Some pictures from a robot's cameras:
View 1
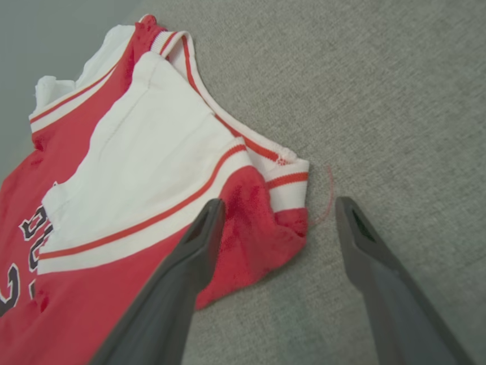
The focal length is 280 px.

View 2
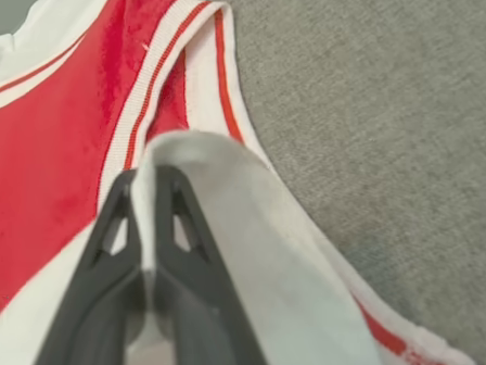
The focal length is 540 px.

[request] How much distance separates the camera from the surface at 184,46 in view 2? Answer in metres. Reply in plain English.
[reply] The surface at 184,46 in view 2 appears at a camera distance of 0.206 m.
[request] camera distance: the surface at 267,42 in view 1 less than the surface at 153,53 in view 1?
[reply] Yes.
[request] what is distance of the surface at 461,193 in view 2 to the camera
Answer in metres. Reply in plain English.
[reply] From the lens, the surface at 461,193 in view 2 is about 0.139 m away.
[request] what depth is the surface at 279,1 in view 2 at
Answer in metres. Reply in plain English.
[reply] From the lens, the surface at 279,1 in view 2 is about 0.192 m away.
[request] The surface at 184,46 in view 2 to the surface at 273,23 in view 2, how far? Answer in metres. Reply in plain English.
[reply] The segment joining the surface at 184,46 in view 2 and the surface at 273,23 in view 2 has a length of 0.036 m.
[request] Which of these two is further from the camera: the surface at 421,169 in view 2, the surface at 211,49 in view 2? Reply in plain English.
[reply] Of the surface at 421,169 in view 2 and the surface at 211,49 in view 2, the more remote from the camera is the surface at 211,49 in view 2.
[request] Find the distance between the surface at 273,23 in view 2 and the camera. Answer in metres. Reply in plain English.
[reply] Measured from the camera, the surface at 273,23 in view 2 is 0.190 m away.
